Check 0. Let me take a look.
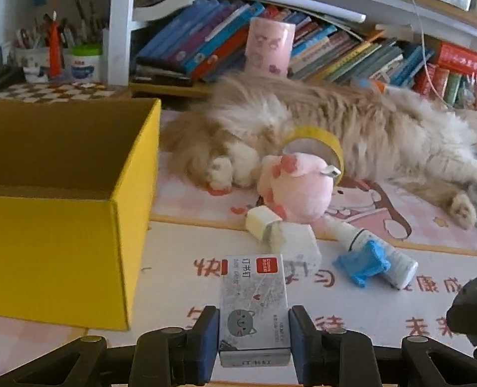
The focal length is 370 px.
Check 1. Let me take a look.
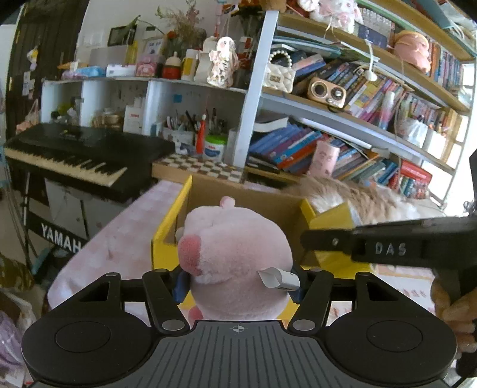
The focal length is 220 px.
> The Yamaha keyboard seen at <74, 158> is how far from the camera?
Roughly 0.608 m from the viewpoint.
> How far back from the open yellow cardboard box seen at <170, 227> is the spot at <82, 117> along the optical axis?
About 0.529 m.
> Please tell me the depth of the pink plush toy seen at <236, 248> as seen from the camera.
Somewhere near 0.104 m.
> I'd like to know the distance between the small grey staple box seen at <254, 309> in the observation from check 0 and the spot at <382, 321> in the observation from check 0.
About 0.222 m.
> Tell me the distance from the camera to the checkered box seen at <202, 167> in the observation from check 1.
The camera is 0.673 m from the checkered box seen at <202, 167> in the observation from check 1.
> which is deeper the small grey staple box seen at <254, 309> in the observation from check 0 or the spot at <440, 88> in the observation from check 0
That would be the spot at <440, 88> in the observation from check 0.
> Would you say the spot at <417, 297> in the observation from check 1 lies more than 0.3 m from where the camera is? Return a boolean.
true
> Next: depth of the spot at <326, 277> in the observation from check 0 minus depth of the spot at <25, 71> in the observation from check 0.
Close to -0.431 m.
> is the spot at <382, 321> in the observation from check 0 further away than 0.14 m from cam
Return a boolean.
true
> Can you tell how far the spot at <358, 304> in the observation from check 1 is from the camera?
The depth is 0.066 m.
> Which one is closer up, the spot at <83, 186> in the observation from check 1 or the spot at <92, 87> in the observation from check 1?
I'd say the spot at <83, 186> in the observation from check 1.
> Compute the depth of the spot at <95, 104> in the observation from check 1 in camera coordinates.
Maybe 0.871 m.
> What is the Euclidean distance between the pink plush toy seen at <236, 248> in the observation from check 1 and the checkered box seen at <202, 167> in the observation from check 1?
Close to 0.595 m.
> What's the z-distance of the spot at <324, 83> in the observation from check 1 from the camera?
I'd say 0.628 m.
